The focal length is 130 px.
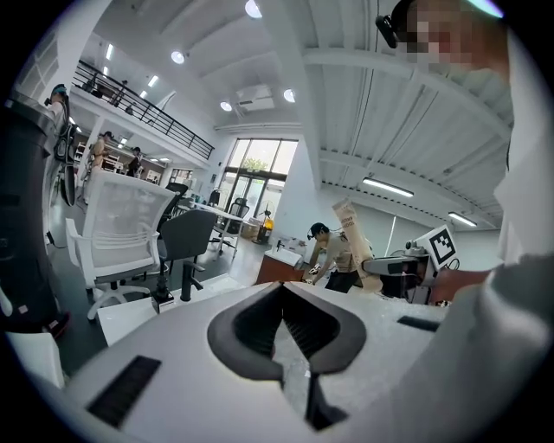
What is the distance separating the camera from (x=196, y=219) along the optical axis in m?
0.795

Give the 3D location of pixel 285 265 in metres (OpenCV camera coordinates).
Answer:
(0.078, 0.553, 1.513)

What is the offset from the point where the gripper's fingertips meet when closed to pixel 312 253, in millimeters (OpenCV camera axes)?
(1101, 1079, 4092)

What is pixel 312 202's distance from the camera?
4382 millimetres

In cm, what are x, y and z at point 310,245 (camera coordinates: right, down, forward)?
(105.5, 87.5, 424.9)

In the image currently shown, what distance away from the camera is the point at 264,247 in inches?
151.58

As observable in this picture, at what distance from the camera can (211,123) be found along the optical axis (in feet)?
15.991

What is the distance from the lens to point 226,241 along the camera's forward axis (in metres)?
2.647

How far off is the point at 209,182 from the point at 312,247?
5259 mm

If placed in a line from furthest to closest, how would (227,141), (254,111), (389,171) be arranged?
1. (227,141)
2. (254,111)
3. (389,171)

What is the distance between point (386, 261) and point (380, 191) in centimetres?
447.7

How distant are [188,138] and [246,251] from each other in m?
5.323

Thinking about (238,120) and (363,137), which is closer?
(363,137)

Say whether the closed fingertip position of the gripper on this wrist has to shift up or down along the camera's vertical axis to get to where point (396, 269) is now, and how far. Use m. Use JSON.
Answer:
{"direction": "down", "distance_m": 0.038}

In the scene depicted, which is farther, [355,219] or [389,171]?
[389,171]

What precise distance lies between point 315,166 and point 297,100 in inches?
71.74

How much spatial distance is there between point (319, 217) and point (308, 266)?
5.457 feet

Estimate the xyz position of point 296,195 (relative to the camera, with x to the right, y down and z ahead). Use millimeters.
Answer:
(625, -852, 4531)

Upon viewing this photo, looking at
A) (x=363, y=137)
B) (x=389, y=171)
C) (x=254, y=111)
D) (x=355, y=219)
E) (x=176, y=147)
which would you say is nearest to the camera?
(x=355, y=219)

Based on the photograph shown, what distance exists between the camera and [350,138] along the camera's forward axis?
1899mm

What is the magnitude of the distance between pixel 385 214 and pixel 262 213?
14.707 ft

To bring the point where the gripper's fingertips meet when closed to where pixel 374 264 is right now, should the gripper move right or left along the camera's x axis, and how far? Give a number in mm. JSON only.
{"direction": "right", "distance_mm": 177}

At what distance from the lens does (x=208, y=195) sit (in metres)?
5.480

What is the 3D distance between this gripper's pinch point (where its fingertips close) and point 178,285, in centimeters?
146.1

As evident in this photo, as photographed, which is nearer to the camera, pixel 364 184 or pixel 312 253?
pixel 364 184

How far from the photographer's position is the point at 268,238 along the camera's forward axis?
451.6 centimetres

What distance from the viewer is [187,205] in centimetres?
272.5
